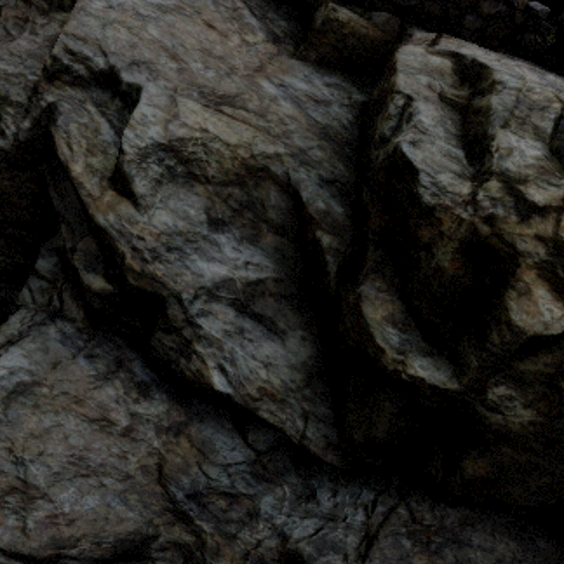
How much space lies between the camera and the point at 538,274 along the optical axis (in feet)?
12.3

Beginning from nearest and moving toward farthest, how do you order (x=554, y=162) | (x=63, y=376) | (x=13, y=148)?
(x=554, y=162) < (x=63, y=376) < (x=13, y=148)

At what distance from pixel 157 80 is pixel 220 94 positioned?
2.07ft

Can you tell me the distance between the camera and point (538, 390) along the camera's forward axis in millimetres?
3950

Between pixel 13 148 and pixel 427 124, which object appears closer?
pixel 427 124

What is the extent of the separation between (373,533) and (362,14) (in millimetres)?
5453

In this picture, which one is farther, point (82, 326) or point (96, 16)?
point (96, 16)

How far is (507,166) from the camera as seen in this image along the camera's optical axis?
3.98m

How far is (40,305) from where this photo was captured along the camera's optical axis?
591cm

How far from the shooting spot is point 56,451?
4769 mm

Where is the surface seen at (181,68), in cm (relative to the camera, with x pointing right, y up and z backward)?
(-102, 215, -619)

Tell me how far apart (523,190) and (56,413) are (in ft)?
13.8

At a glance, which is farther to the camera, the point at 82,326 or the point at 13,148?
the point at 13,148

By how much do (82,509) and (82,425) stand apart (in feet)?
2.42

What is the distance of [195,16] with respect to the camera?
6702 mm

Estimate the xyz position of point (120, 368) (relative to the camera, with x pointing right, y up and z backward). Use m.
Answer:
(-1.56, -0.86, -5.42)

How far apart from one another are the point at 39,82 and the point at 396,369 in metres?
4.86

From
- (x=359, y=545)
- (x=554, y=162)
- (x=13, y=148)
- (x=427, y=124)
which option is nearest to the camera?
(x=554, y=162)

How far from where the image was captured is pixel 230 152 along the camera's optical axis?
573cm

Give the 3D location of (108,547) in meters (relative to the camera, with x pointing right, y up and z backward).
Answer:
(-1.46, -2.24, -4.48)

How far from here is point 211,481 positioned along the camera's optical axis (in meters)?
4.86

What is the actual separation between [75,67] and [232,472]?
4.46 m

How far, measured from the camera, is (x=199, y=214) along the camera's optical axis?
5590mm
